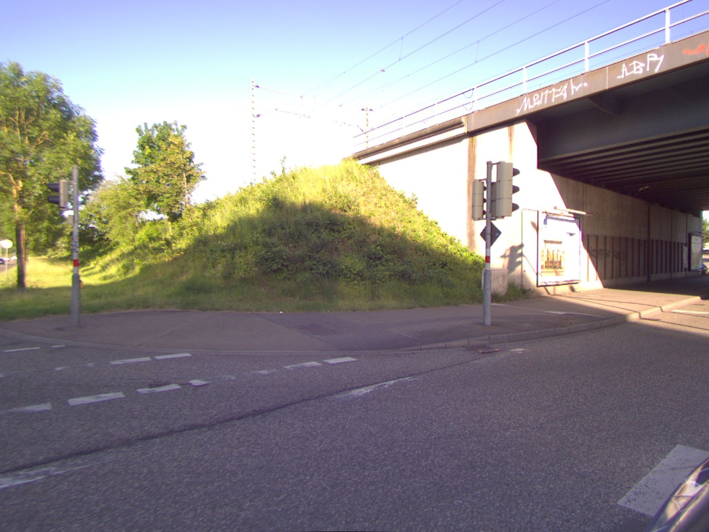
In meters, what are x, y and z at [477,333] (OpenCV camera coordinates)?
(2.40, 1.26, 8.66)

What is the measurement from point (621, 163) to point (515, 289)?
7.88m

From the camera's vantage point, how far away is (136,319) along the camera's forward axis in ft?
34.2

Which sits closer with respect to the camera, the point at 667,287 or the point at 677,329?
the point at 677,329

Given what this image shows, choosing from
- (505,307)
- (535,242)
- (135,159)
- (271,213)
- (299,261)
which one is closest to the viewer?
(505,307)

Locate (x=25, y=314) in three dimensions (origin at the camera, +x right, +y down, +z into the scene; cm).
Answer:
(-827, 118, 1089)

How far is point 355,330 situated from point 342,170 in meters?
13.8

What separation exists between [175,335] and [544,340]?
7.24 metres

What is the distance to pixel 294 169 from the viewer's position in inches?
867

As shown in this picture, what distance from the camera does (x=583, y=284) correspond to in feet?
62.8

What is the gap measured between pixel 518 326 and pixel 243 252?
32.0 feet

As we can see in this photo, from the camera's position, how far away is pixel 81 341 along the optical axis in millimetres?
8122

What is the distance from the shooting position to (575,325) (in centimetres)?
987

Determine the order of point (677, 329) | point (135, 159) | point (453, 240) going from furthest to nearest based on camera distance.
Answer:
1. point (135, 159)
2. point (453, 240)
3. point (677, 329)

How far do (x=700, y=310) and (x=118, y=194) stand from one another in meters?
49.2

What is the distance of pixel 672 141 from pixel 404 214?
31.7ft

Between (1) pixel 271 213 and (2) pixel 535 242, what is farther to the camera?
(1) pixel 271 213

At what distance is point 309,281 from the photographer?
542 inches

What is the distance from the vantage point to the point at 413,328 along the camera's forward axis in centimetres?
925

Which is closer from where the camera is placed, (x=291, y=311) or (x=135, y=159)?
(x=291, y=311)

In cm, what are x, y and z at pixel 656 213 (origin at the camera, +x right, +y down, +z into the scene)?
(1785, -298, 2644)

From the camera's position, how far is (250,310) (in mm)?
11676

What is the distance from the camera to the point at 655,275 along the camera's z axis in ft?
86.9
